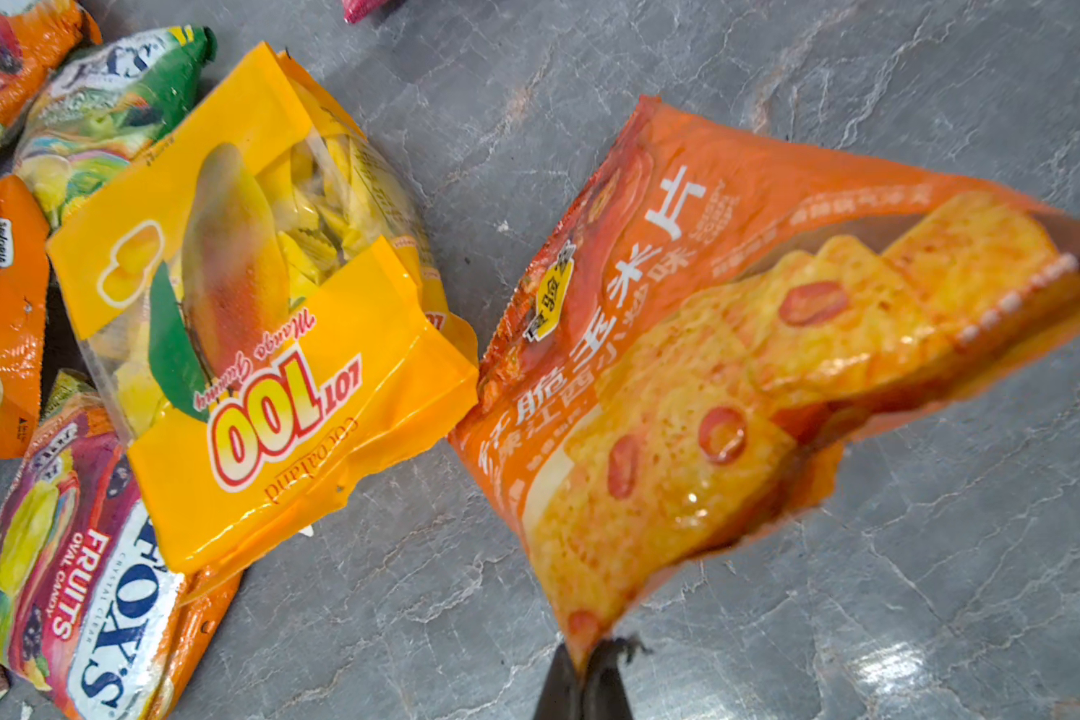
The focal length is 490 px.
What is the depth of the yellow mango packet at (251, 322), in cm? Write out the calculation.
Actual size: about 15.4 cm
Opposite edges: (146, 155), (354, 485)
Size in the image = sqrt((354 - 146)^2 + (485 - 155)^2) = 390 px
Distance from the camera = focal length * actual size / size in the image = 490 * 15.4 / 390 = 19.3 cm
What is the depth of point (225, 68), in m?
0.29
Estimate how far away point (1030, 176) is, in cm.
18.4
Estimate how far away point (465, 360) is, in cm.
18.0
